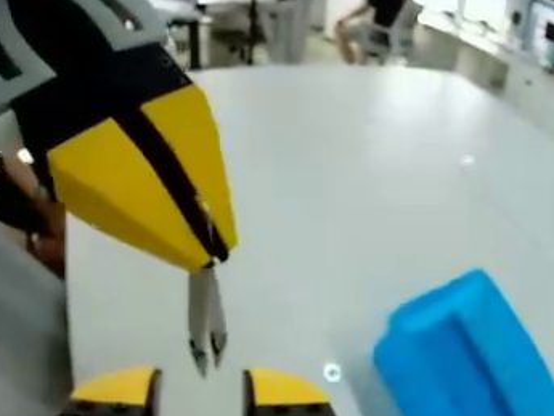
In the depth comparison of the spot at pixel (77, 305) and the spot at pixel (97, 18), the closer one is the spot at pixel (97, 18).
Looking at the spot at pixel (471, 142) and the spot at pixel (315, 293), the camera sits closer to the spot at pixel (315, 293).
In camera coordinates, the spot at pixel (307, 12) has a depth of 2182 mm.
